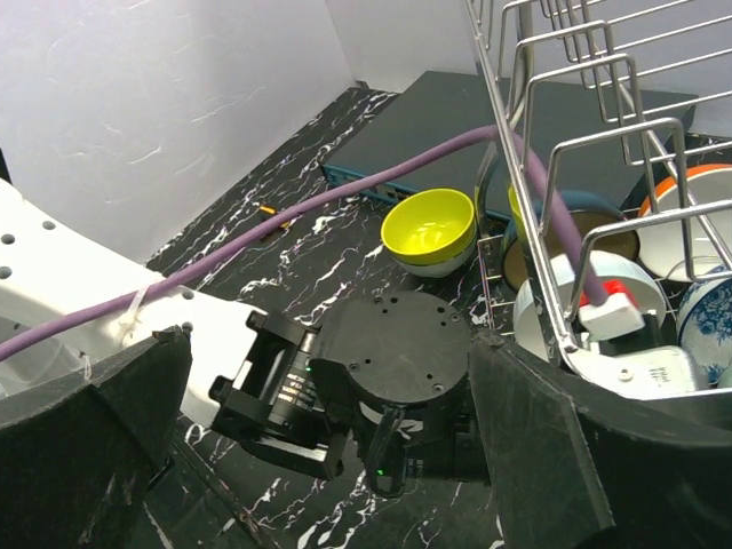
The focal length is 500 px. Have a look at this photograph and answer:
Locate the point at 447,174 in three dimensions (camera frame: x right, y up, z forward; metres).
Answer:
(0.114, 0.140, 0.699)

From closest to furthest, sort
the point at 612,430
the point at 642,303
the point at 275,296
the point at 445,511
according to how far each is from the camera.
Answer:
the point at 612,430, the point at 642,303, the point at 445,511, the point at 275,296

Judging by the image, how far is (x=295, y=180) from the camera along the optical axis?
0.89 m

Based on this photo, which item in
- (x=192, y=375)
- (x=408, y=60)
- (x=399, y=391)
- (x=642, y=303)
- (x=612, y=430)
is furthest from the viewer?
(x=408, y=60)

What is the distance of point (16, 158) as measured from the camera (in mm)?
672

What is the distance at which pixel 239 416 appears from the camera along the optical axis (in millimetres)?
261

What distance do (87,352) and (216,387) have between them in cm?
8.2

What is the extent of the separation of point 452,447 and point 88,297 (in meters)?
0.21

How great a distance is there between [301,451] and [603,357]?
0.16m

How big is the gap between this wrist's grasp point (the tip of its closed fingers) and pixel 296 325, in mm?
148

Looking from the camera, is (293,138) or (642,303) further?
(293,138)

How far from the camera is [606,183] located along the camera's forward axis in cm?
59.1

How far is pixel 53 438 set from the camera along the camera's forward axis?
0.08 metres

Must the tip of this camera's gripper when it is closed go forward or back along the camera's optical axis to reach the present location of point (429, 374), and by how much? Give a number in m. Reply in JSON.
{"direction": "forward", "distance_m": 0.061}

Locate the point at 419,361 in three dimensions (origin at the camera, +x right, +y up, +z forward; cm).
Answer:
(2.3, -3.7, 21.3)

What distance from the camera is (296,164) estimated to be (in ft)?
3.03

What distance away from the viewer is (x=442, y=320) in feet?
0.74

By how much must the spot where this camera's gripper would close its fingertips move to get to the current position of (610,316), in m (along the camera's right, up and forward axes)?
(0.107, 0.003, 0.046)

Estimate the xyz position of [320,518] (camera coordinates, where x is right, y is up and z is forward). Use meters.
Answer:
(-0.044, -0.235, 0.471)

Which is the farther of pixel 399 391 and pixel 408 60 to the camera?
pixel 408 60

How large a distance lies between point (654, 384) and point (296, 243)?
2.047ft

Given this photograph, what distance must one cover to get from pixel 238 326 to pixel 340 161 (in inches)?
22.26

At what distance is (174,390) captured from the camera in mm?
133

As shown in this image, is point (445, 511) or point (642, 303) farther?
point (445, 511)

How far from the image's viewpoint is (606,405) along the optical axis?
86 mm

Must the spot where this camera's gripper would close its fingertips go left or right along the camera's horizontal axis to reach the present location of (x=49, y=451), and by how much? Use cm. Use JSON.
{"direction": "left", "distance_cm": 3.9}

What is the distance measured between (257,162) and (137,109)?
25.2 centimetres
